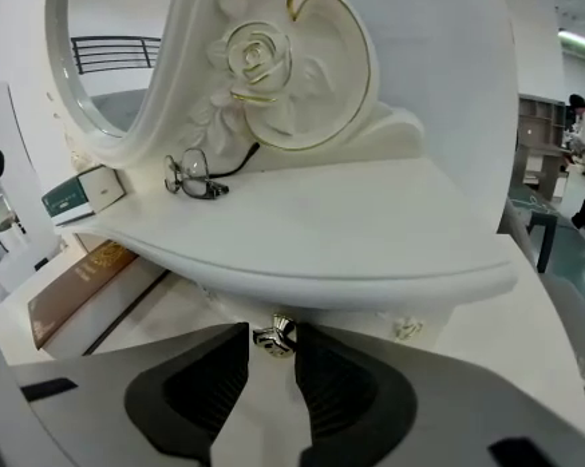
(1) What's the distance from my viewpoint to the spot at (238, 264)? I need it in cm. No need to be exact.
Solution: about 8 cm
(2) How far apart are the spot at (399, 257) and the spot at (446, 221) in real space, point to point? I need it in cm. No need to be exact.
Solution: about 3 cm
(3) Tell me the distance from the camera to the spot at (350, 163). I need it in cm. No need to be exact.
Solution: about 16 cm
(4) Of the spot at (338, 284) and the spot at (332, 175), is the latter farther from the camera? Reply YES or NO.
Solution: YES
